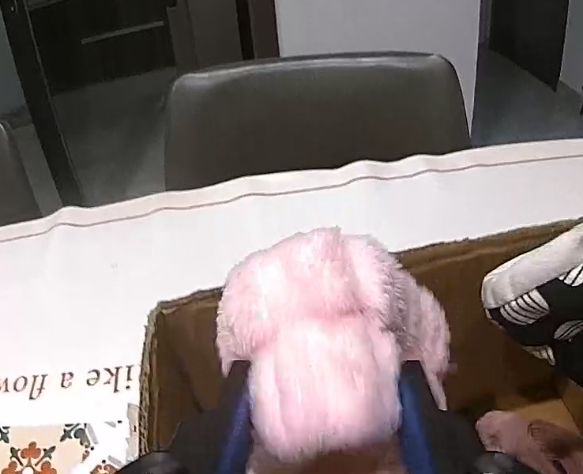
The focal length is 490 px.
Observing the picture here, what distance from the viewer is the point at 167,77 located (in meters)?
2.962

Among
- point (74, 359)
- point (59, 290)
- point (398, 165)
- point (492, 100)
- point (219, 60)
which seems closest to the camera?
point (74, 359)

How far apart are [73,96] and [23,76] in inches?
75.28

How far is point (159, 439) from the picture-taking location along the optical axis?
0.483 ft

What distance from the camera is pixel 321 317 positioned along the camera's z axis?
0.342ft

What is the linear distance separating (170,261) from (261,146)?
7.46 inches

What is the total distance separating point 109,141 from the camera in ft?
7.582

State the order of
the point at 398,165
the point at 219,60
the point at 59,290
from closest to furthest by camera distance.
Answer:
the point at 59,290, the point at 398,165, the point at 219,60

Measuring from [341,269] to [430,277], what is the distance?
0.351ft

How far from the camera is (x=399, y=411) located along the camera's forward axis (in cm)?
9.6

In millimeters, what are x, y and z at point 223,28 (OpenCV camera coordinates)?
(-206, -607, 1322)

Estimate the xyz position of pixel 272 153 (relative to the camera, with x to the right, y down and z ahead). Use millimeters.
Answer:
(-23, -98, 567)

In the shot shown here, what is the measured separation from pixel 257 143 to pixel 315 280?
475 millimetres

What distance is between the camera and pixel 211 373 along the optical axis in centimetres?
21.4

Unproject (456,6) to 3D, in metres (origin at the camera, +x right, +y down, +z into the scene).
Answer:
(0.454, -0.653, 1.202)

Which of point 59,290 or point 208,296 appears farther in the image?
point 59,290

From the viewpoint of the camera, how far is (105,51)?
2.882 m

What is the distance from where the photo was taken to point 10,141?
542 millimetres

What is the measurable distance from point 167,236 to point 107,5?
2.883m

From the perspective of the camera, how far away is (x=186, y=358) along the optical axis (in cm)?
20.5

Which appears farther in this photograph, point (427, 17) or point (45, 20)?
point (45, 20)

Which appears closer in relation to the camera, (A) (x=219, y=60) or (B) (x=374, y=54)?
(B) (x=374, y=54)

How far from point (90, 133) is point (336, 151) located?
2211 millimetres
